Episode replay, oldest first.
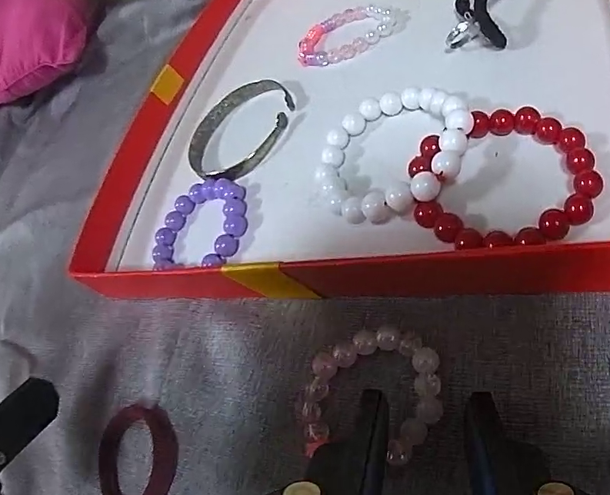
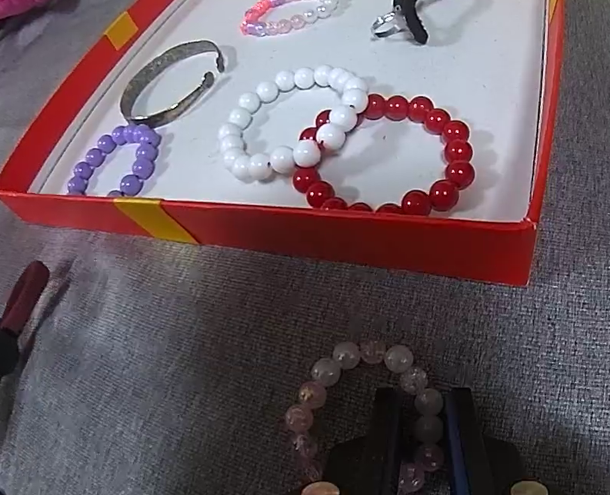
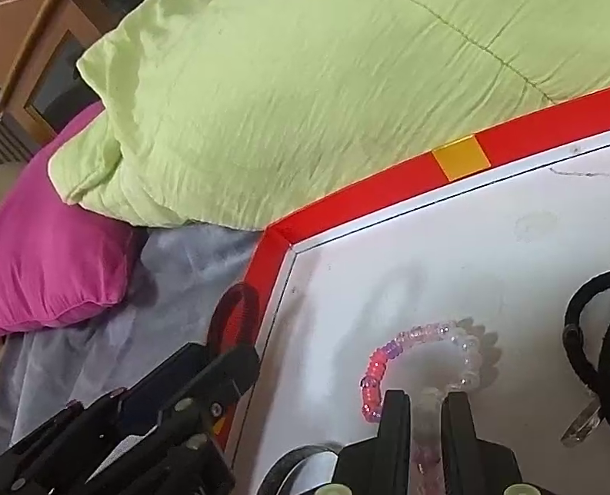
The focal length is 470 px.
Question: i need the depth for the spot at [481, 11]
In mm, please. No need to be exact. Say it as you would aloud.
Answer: one hundred ninety-seven millimetres

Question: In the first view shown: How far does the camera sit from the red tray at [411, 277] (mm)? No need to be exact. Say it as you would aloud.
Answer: one hundred thirty-four millimetres

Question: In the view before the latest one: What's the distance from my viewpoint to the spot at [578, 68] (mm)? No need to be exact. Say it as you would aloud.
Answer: one hundred seventy-three millimetres

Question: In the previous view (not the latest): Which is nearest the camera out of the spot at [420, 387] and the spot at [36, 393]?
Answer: the spot at [420, 387]

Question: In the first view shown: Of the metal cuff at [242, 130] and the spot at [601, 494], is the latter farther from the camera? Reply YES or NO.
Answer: NO

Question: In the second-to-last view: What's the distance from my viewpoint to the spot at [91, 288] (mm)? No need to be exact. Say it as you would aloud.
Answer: one hundred eighty-five millimetres

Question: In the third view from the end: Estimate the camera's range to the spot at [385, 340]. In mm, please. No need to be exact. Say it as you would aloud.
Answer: one hundred forty-three millimetres

